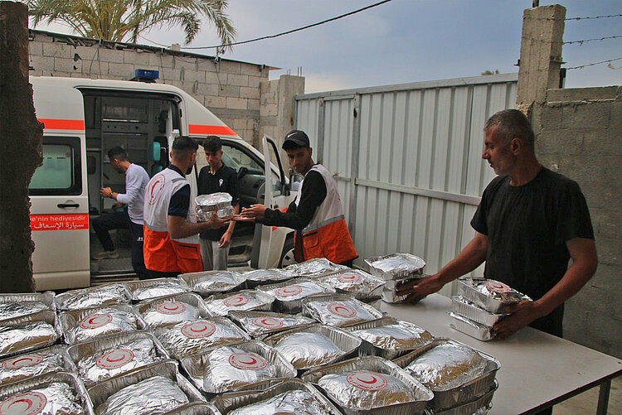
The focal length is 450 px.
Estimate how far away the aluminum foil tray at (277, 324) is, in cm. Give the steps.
Edge pixels: (234, 323), (315, 321)
True size: about 33.6 cm
Apparent size = sqrt((315 - 234)^2 + (323 - 321)^2) = 81 px
Depth = focal length * true size / apparent size = 450 * 33.6 / 81 = 186.7 cm
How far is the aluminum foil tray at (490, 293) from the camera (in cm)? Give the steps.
Edge pixels: (457, 280), (531, 300)
True size: about 36.4 cm
Apparent size = sqrt((531 - 457)^2 + (300 - 280)^2) = 77 px
Depth = focal length * true size / apparent size = 450 * 36.4 / 77 = 212.7 cm
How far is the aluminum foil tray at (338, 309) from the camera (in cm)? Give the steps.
Edge pixels: (302, 309), (383, 315)
True size: about 36.6 cm
Apparent size = sqrt((383 - 302)^2 + (315 - 309)^2) = 81 px
Depth = focal length * true size / apparent size = 450 * 36.6 / 81 = 203.3 cm
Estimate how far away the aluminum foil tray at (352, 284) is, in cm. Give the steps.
Edge pixels: (320, 277), (380, 297)
True size: about 33.0 cm
Apparent size = sqrt((380 - 320)^2 + (297 - 277)^2) = 63 px
Depth = focal length * true size / apparent size = 450 * 33.0 / 63 = 235.7 cm
